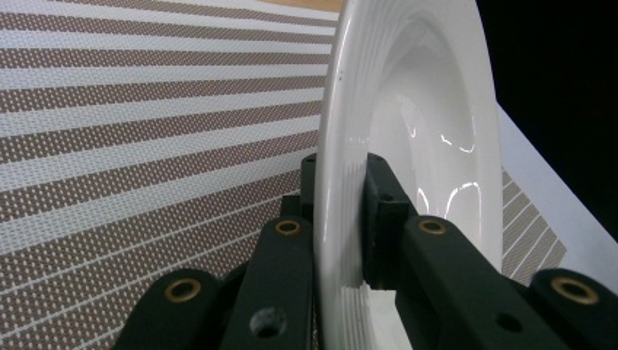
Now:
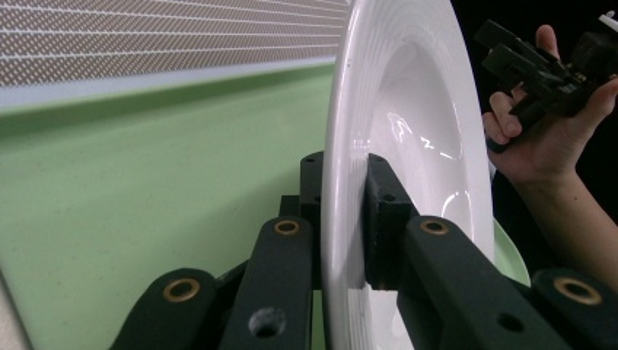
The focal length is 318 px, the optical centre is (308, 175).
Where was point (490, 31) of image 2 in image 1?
out of view
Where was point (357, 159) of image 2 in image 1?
moved
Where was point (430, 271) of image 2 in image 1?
on the gripper
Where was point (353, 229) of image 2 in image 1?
moved
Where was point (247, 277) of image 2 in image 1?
on the gripper
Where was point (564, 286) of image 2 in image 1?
on the gripper
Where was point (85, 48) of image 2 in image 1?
out of view
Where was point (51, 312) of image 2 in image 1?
out of view
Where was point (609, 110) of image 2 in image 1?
out of view
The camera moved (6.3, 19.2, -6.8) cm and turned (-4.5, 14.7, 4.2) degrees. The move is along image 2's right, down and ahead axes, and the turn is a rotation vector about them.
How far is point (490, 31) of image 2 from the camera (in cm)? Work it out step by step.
In image 1: out of view, so can't triangulate
Depth ≈ 36.0 cm
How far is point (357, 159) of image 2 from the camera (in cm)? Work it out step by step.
In image 1: it moved, so can't triangulate
Depth ≈ 8.8 cm
